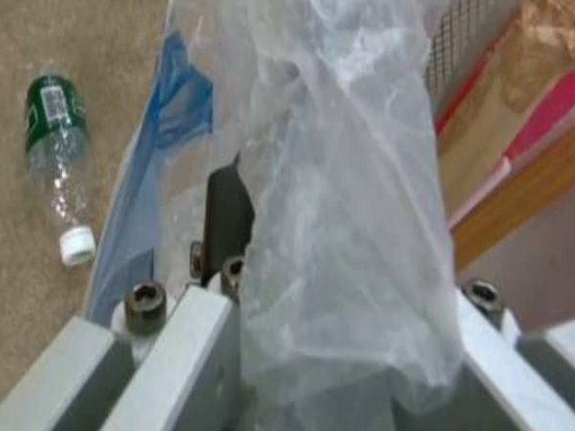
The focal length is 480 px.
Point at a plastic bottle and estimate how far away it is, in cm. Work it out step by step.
Pixel: (55, 167)
Edge pixels: (29, 172), (90, 169)
Size in the image = √((90 − 29)² + (172 − 169)²) = 61 px
Actual size ≈ 5.5 cm
Depth = focal length × actual size / size in the image = 480 × 5.5 / 61 = 43.3 cm
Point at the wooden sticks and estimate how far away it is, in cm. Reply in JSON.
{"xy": [565, 162], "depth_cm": 13.9}
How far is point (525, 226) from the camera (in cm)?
14.4
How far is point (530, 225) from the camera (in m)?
0.144
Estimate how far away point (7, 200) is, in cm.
46.9
